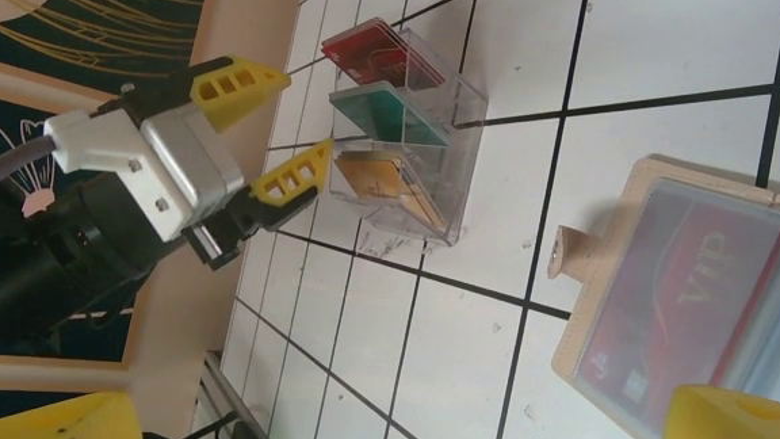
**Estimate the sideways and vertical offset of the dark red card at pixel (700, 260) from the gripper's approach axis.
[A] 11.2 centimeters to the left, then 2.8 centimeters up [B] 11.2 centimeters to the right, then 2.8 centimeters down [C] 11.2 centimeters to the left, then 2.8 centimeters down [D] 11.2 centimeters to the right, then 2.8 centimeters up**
[B]

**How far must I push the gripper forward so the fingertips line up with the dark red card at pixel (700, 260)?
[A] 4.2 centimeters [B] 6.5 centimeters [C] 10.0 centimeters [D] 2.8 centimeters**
[C]

